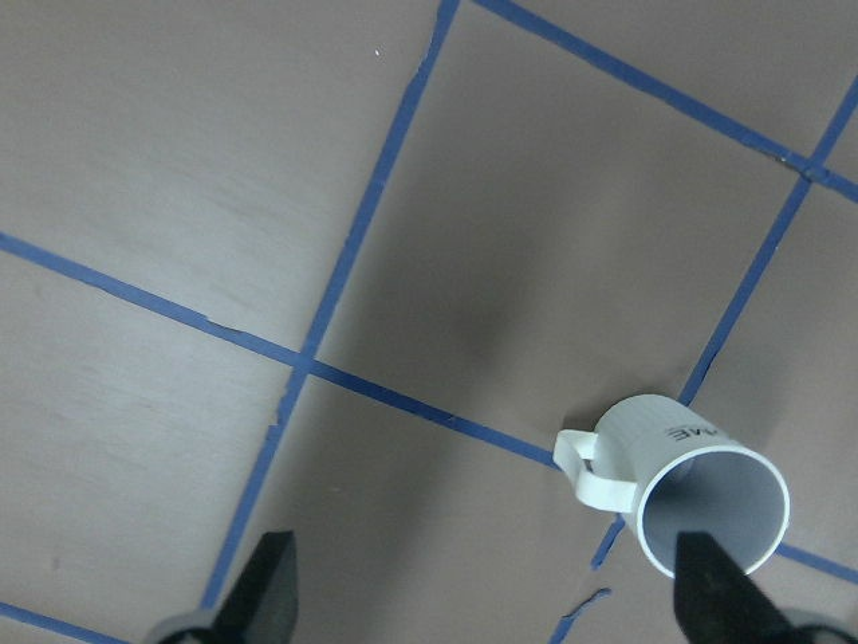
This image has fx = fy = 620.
**Does the TCP fall short of the cup after 10cm along its heading? (Y/N)**
Y.

**Is the cup to your left, gripper-wise? (Y/N)**
N.

